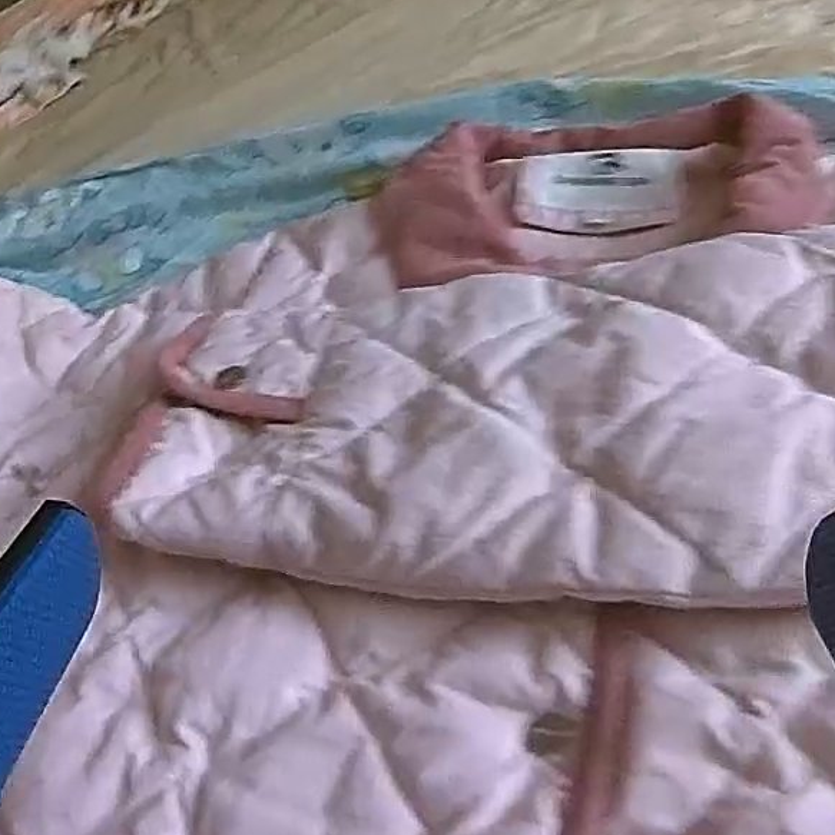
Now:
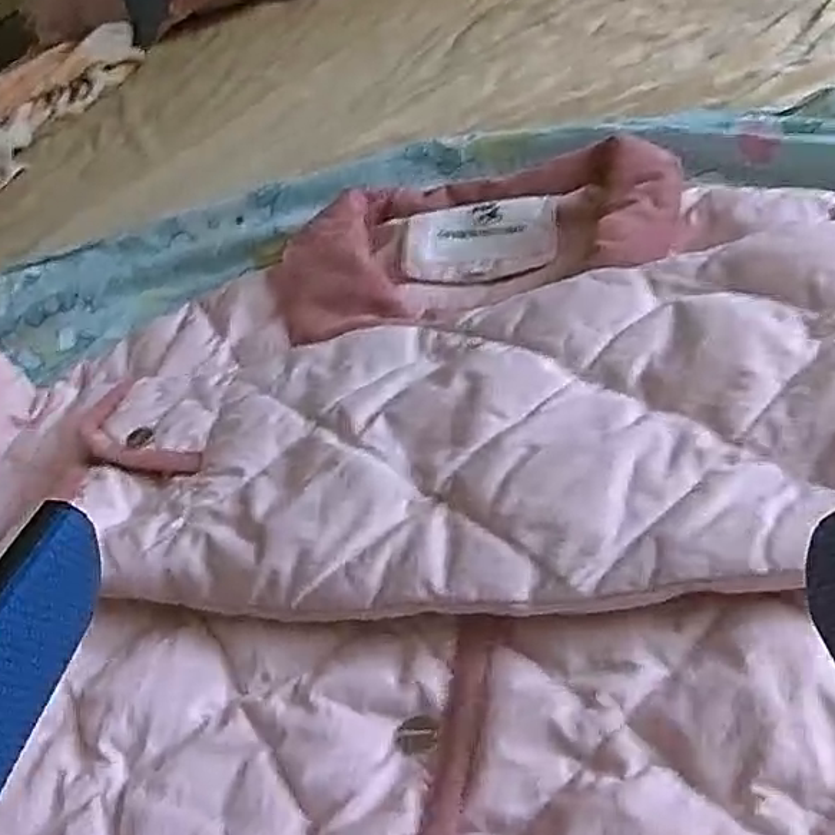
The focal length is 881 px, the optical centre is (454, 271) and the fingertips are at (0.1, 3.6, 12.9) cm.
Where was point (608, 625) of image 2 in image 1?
[763, 622]
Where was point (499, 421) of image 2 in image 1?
[649, 390]
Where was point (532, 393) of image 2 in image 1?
[682, 361]
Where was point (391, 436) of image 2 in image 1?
[527, 397]
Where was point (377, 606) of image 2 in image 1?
[513, 588]
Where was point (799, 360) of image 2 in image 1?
out of view
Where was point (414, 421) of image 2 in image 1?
[553, 383]
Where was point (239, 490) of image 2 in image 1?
[349, 446]
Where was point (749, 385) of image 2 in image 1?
out of view
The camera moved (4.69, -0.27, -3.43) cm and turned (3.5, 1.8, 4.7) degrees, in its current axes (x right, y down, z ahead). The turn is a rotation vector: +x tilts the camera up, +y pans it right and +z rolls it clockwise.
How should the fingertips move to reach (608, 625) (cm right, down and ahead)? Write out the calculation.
Same point in image 1: (763, 622)
Lens distortion: too large to triangulate
Depth by eye ≈ 28.3 cm
Right of the camera ≈ 5.3 cm
Down from the camera ≈ 12.2 cm
From the fingertips = (right, down, depth) - fingertips = (5.3, 12.2, 28.3) - (0.1, 3.6, 12.9) = (5.2, 8.6, 15.4) cm
Between the fingers? no
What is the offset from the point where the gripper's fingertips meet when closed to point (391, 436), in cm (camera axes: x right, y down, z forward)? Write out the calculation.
Same point in image 1: (527, 397)
Lens distortion: small
With the camera's turn undone = (527, 397) rotated by (-3.5, -1.8, -4.7) degrees = (512, 447)
Disparity in x = 512 - 391 = 121 px
Pixels from centre = 512 - 454 = 58 px
Depth = (focal length · move right - pixels from centre · move ahead) / disparity = (881 · 4.69 - 58 · (-3.43)) / 121 = (4131.89 - (-198.94)) / 121 = 4330.83 / 121 = 35.8 cm
Right of the camera = (x - centre x) · depth / focal length = (391 - 454) · 35.8 / 881 = -2.6 cm
Down from the camera = (y - centre y) · depth / focal length = (436 - 271) · 35.8 / 881 = 6.7 cm
From the fingertips = (right, down, depth) - fingertips = (-2.6, 6.7, 35.8) - (0.1, 3.6, 12.9) = (-2.7, 3.1, 22.9) cm
Between the fingers? no
